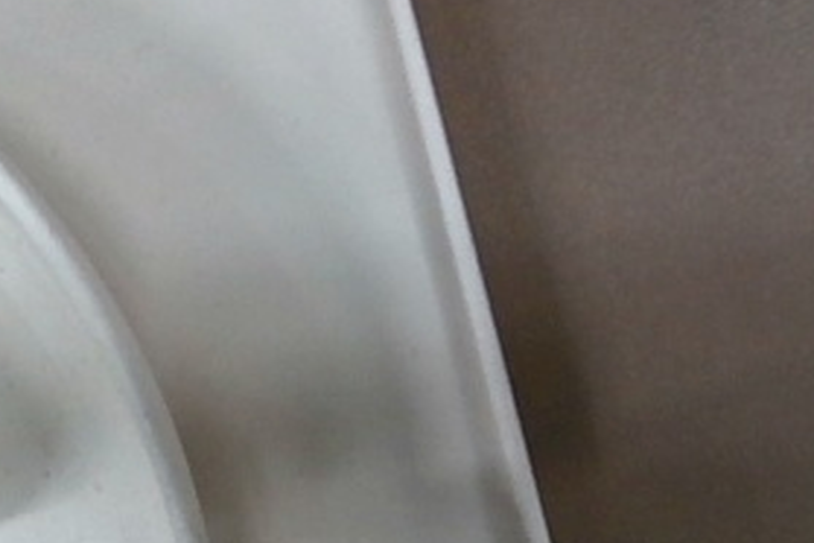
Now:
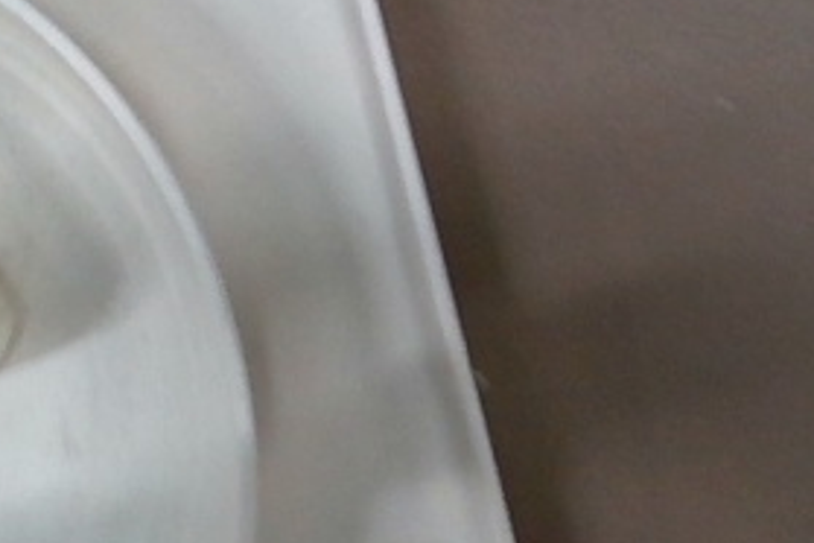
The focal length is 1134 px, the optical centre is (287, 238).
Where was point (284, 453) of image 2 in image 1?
out of view
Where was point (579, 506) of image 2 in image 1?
out of view
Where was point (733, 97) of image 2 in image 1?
out of view
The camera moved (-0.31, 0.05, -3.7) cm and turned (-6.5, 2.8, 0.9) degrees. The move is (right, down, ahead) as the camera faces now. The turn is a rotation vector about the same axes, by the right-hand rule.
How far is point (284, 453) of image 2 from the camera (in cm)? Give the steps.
Match in image 1: out of view, so can't triangulate
Depth by eye ≈ 22.1 cm
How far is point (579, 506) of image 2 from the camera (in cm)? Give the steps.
Match in image 1: out of view, so can't triangulate
Depth by eye ≈ 21.0 cm
